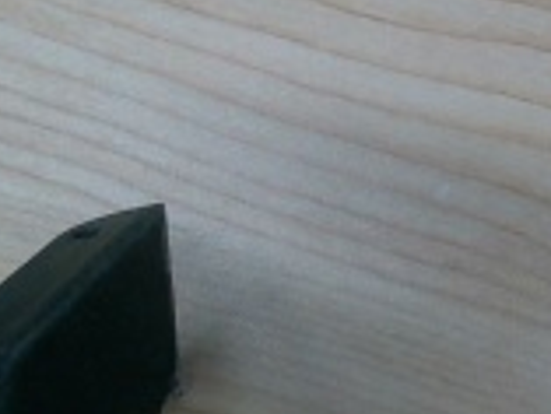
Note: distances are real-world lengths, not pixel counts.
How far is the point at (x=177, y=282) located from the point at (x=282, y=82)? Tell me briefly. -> Estimated: 1.5 inches.
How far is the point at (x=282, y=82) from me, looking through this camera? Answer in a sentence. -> It's roughly 4.9 inches from the lens.
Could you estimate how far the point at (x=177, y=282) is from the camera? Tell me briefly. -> Depth: 4.4 inches.
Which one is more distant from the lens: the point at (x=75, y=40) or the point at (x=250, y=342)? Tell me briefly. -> Probably the point at (x=75, y=40).
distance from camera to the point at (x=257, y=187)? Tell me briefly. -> 4.6 inches or so.
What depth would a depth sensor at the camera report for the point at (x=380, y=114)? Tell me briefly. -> Somewhere near 4.7 inches.
